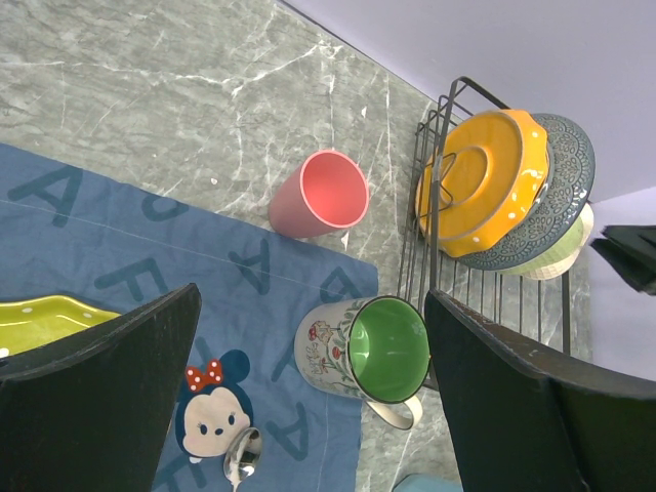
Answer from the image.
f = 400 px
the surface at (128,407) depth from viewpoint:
10 centimetres
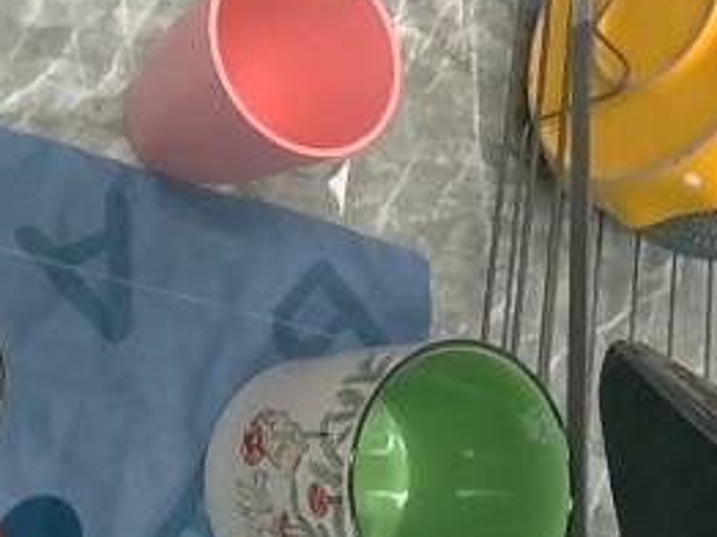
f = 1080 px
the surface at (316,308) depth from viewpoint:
48 centimetres
